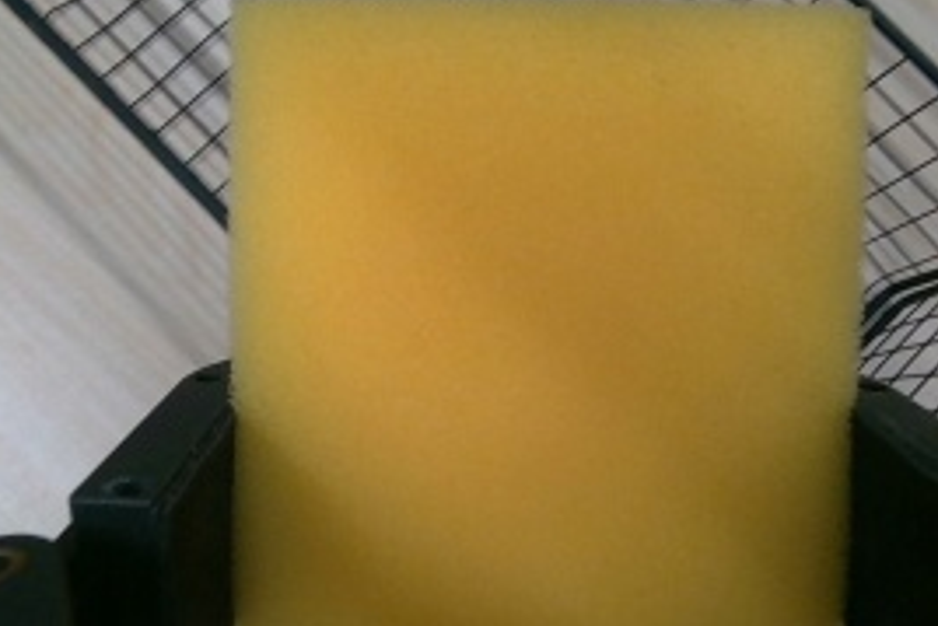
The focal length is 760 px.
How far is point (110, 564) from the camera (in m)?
0.07
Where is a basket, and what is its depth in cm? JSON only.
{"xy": [932, 152], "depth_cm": 25.8}
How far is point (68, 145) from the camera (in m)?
0.24
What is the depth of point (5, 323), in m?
0.23
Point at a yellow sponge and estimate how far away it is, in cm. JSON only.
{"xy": [547, 382], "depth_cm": 7.7}
